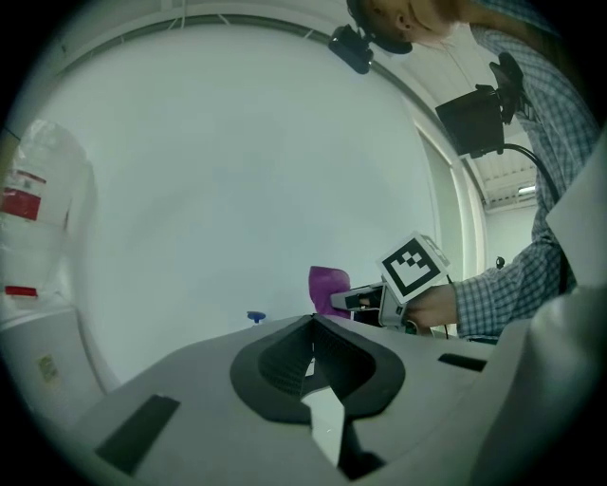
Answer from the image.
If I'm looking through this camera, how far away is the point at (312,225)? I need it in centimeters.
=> ~38.5 centimeters.
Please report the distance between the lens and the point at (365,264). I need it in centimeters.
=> ~44.2 centimeters.
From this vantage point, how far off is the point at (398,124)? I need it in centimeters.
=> ~69.1 centimeters.
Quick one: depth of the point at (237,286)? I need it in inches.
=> ~12.1 inches.
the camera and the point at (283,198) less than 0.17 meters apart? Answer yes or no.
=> No.
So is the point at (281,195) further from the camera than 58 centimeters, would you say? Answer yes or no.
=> No.
